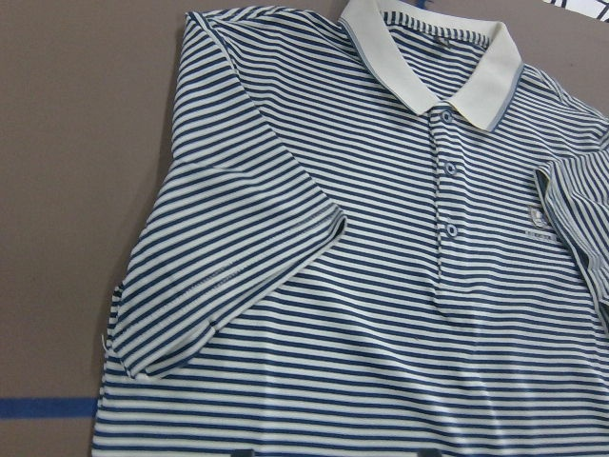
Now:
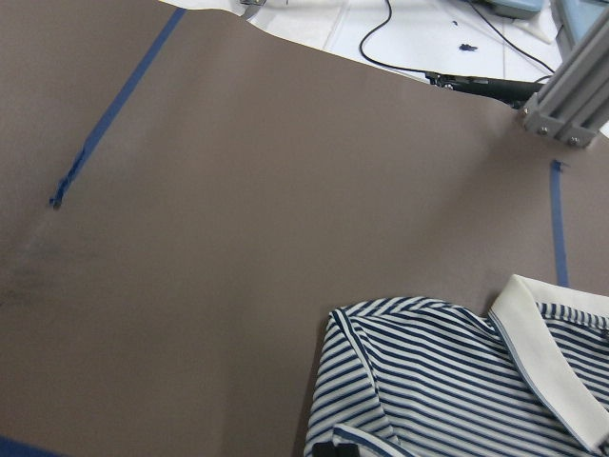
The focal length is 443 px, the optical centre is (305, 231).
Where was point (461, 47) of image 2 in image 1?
out of view
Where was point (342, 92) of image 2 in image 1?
out of view
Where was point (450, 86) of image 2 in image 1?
out of view
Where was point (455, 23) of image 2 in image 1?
out of view
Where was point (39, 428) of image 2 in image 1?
out of view
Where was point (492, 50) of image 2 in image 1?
out of view
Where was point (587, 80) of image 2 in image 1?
out of view
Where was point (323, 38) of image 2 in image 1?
out of view
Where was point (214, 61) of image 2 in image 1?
out of view
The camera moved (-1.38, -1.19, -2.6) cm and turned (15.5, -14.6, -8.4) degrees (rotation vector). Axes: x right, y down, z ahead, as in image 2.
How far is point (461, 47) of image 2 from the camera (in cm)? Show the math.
Match in image 1: out of view, so can't triangulate
Depth ≈ 68.3 cm
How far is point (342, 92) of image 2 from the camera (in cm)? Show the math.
Match in image 1: out of view, so can't triangulate
Depth ≈ 43.3 cm
